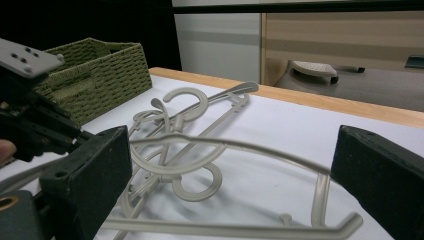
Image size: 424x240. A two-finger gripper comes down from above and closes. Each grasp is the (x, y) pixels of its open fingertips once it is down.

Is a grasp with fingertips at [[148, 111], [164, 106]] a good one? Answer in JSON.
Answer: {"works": true}

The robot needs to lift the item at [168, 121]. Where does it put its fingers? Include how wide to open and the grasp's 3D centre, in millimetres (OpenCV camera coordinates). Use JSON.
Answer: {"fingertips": [[156, 118], [172, 113]], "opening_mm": 33, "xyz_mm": [-97, -7, 448]}

